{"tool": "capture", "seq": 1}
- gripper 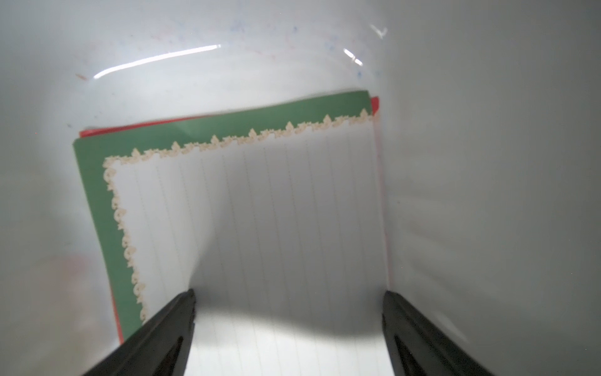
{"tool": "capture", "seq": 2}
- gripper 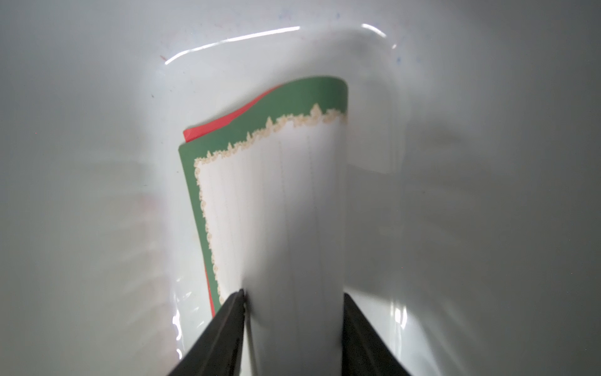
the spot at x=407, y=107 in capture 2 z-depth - 9.4 cm
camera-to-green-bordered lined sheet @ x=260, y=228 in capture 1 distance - 9.5 cm
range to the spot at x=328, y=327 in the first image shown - 10.1 cm
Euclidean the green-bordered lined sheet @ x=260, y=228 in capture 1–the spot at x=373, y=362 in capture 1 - 8.4 cm
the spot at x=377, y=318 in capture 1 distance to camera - 10.2 cm
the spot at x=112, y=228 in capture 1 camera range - 9.2 cm
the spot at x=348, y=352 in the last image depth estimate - 7.0 cm
